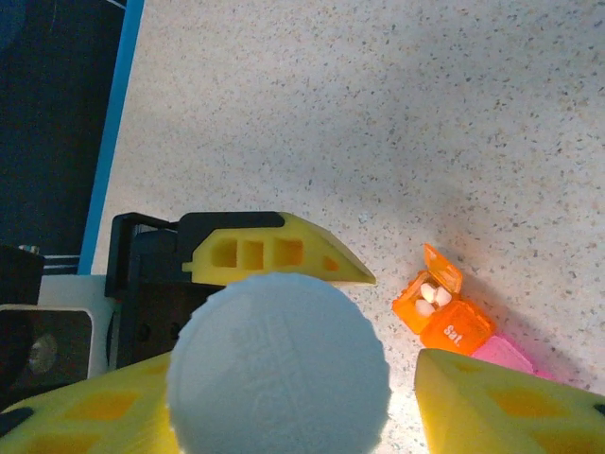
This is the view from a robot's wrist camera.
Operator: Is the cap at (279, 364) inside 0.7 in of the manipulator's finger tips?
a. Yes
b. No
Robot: b
